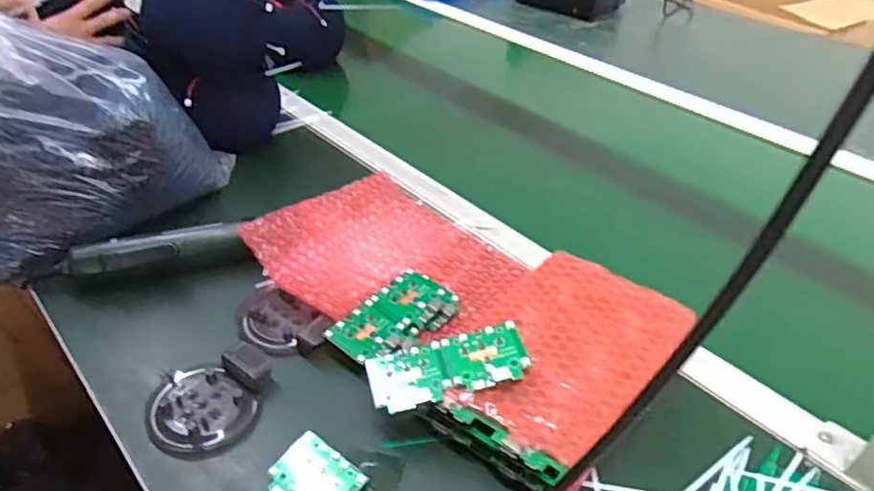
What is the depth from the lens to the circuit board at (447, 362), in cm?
48.1
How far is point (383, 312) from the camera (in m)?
0.56
